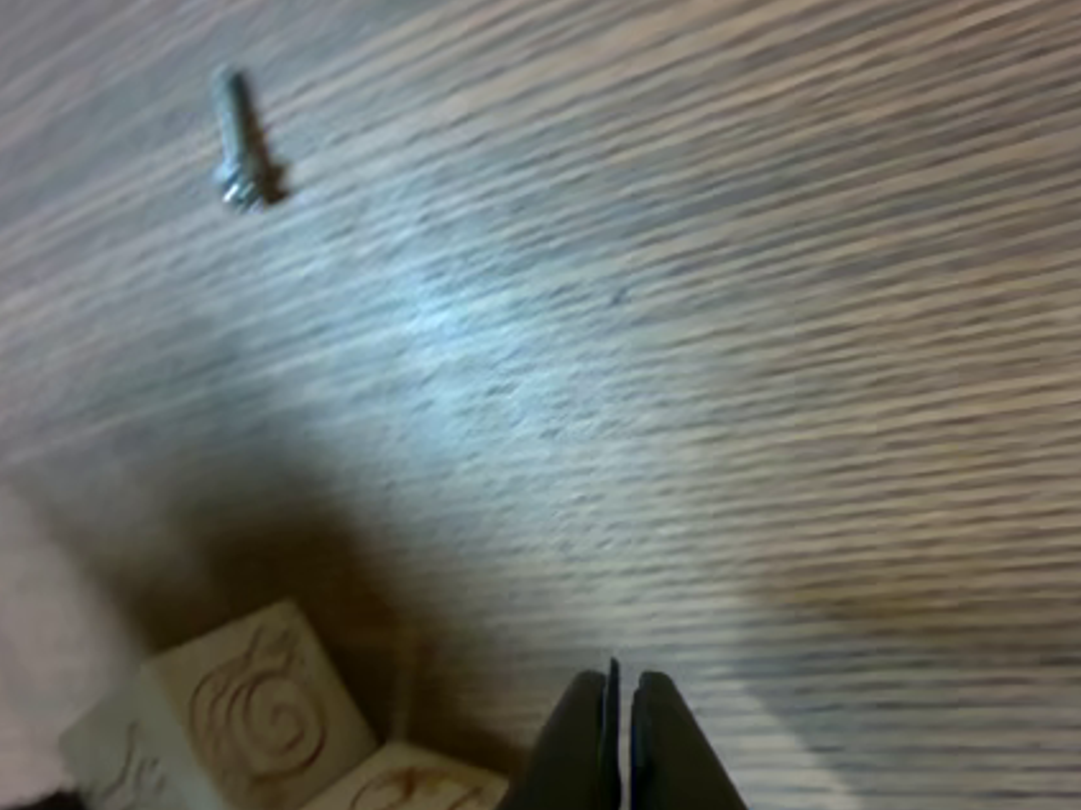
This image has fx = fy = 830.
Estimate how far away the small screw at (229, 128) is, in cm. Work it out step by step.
Actual size ≈ 2.3 cm
Endpoints: (213, 79), (257, 207)
Apparent size = sqrt((257 - 213)^2 + (207 - 79)^2) = 135 px
Distance from the camera = focal length * actual size / apparent size = 830 * 2.3 / 135 = 14.1 cm
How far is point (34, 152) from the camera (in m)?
0.157
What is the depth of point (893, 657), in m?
0.104
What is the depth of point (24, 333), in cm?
16.6
